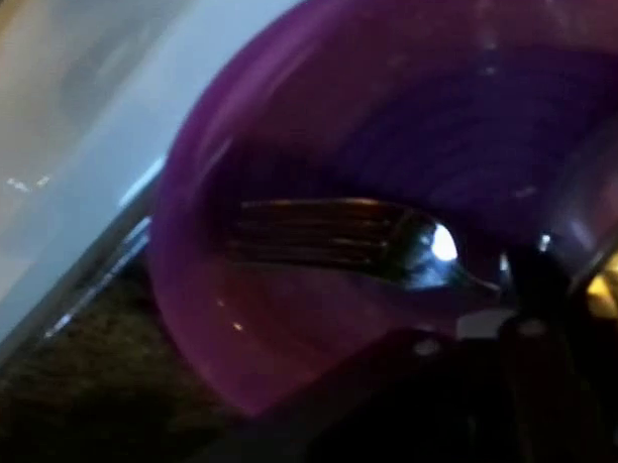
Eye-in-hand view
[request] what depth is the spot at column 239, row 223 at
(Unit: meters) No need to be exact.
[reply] It's 0.21 meters away.
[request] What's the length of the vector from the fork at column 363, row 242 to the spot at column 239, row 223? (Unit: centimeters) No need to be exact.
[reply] It's about 4 centimeters.
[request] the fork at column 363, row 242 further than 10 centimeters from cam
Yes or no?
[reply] yes
